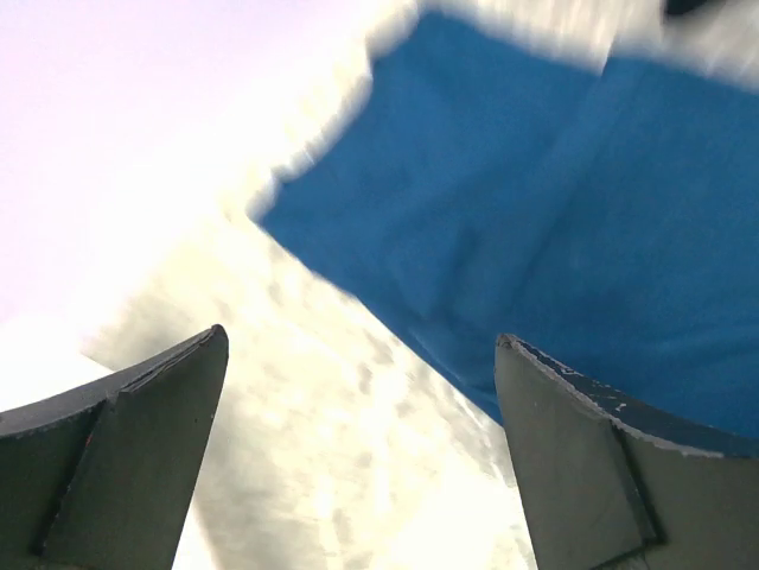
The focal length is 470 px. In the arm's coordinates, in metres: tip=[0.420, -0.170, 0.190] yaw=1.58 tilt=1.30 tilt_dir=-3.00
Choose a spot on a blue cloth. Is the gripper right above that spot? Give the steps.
Blue cloth: pixel (567, 208)
Spot straight below the gripper: (489, 408)
Gap right in the image ≈ 0.063 m
Gap up in the image ≈ 0.118 m
Image right, in the arm's axes = (cos(yaw), sin(yaw)) = (cos(1.58), sin(1.58)) = (-0.009, 1.000)
Image up, in the arm's axes = (-sin(yaw), cos(yaw)) = (-1.000, -0.009)
Move = gap right · image right + gap up · image up = 0.063 · (-0.009, 1.000) + 0.118 · (-1.000, -0.009) = (-0.119, 0.062) m
New position = tip + move = (0.420, -0.170) + (-0.119, 0.062) = (0.301, -0.108) m
Distance to move = √((-0.119)² + 0.062²) = 0.134 m
Lined up (within 0.02 m)? 0.134 ≥ 0.02, so no
